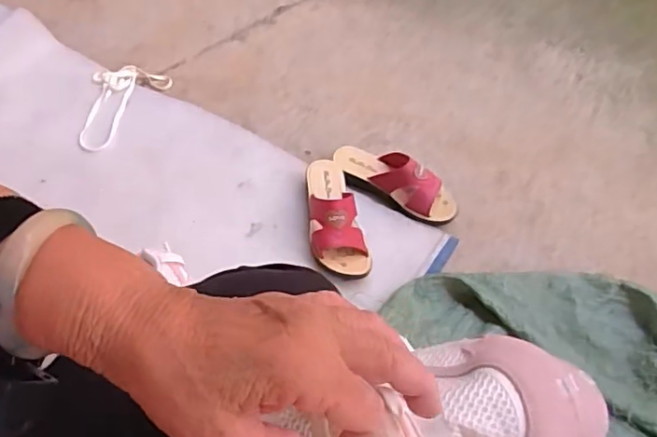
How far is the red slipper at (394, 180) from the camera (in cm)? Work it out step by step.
Edges: (340, 147), (456, 215)
Actual size across the view ~ 22.8 cm
Size in pixels = sqrt((456 - 340)**2 + (215 - 147)**2) = 134 px
Focal length ~ 580 px
Distance from the camera = focal length * actual size / size in pixels = 580 * 22.8 / 134 = 98.7 cm
